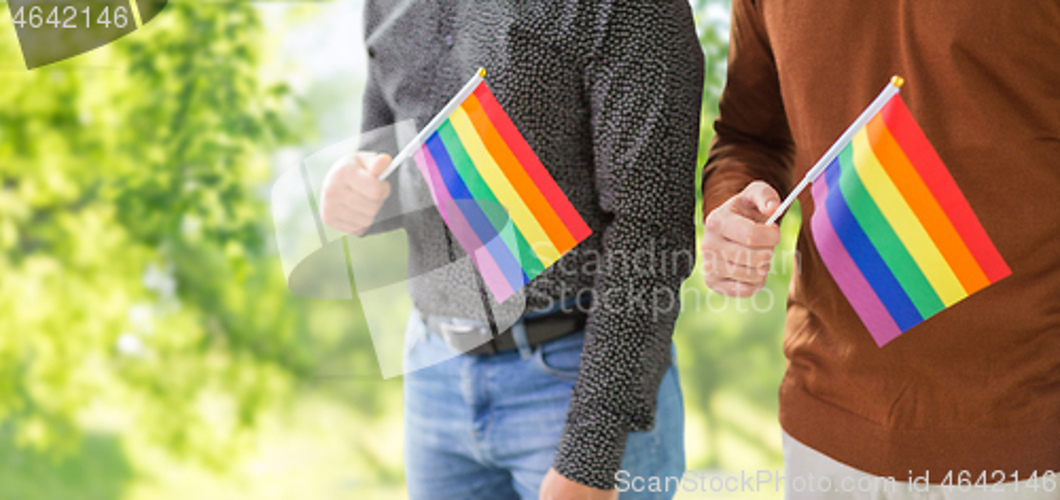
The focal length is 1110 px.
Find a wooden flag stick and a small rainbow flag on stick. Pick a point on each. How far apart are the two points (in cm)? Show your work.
Wooden flag stick: at (840, 145), depth ≈ 112.8 cm
Small rainbow flag on stick: at (895, 223), depth ≈ 113.7 cm
Offset in the image plane ≈ 9.9 cm
Depth offset = 113.7 − 112.8 = 0.9 cm
Straight-line distance = √(offset in the image plane² + depth offset²) = √(9.9² + 0.9²) = 9.9 cm
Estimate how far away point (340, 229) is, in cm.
137.9
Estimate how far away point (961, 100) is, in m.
1.121
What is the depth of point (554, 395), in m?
1.337
